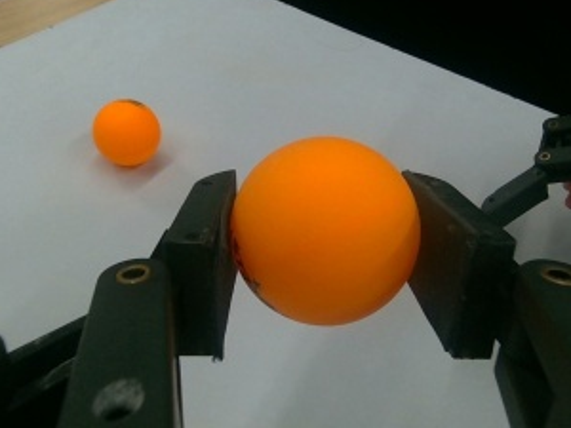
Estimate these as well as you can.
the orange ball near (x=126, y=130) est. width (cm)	3.9
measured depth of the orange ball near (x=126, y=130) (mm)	241
